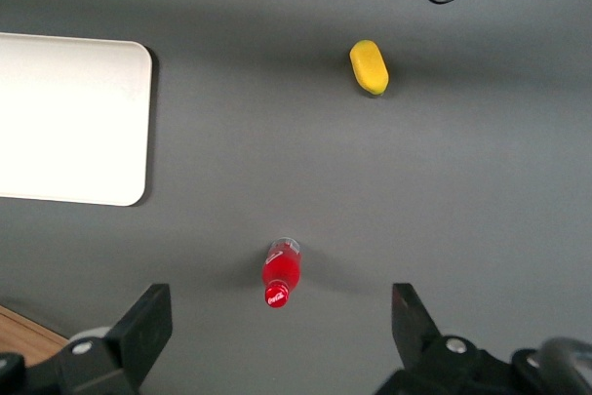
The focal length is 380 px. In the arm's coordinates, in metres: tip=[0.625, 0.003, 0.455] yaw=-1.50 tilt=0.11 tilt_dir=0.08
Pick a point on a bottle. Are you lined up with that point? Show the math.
Bottle: pixel (282, 265)
Spot straight below the gripper: (297, 187)
Offset right in the picture ≈ -0.019 m
Offset up in the picture ≈ -0.091 m
Picture right, in the arm's axes = (cos(yaw), sin(yaw)) = (cos(-1.50), sin(-1.50)) = (0.071, -0.997)
Picture up, in the arm's axes = (-sin(yaw), cos(yaw)) = (0.997, 0.071)
Move = offset right * picture right + offset up * picture up = -0.019 * (0.071, -0.997) + (-0.091) * (0.997, 0.071) = (-0.092, 0.012) m
Target = tip + move = (0.625, 0.003) + (-0.092, 0.012) = (0.533, 0.015) m
Distance to move = sqrt((-0.092)^2 + 0.012^2) = 0.093 m
Lined up (within 0.02 m)? 0.093 >= 0.02, so no
